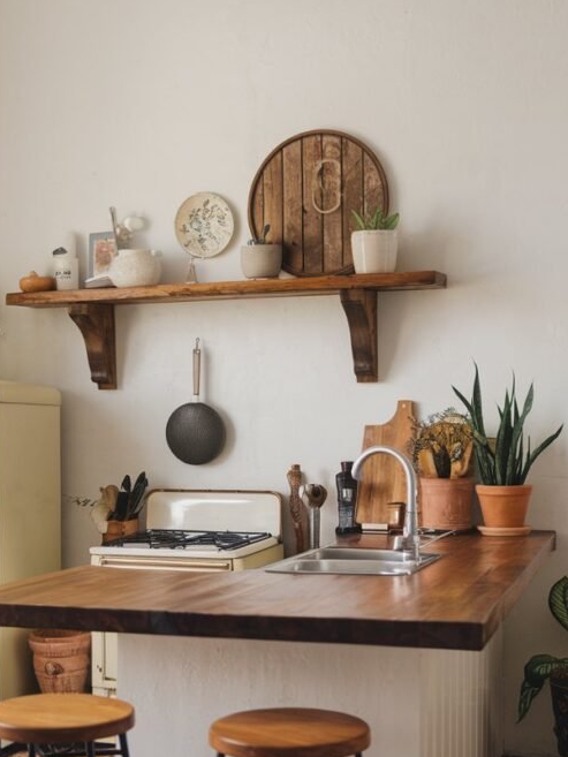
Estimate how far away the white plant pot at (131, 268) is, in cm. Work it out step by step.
Edges: (108, 269), (161, 269)
Physical size ≈ 21.2 cm
Size in pixels = 161 - 108 = 53 px
Focal length ≈ 1210 px
Distance = focal length · physical size / size in pixels = 1210 · 21.2 / 53 = 484.0 cm
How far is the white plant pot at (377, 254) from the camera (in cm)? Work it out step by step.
Edges: (351, 251), (397, 251)
Physical size ≈ 16.9 cm
Size in pixels = 397 - 351 = 46 px
Distance = focal length · physical size / size in pixels = 1210 · 16.9 / 46 = 444.5 cm
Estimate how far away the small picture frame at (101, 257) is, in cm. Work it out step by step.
Edges: (101, 231), (101, 275)
Physical size ≈ 18.5 cm
Size in pixels = 275 - 231 = 44 px
Distance = focal length · physical size / size in pixels = 1210 · 18.5 / 44 = 508.8 cm
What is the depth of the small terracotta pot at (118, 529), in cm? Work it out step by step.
Edges: (103, 533), (138, 530)
Physical size ≈ 14.7 cm
Size in pixels = √((138 - 103)² + (533 - 530)²) = 35 px
Distance = focal length · physical size / size in pixels = 1210 · 14.7 / 35 = 508.2 cm
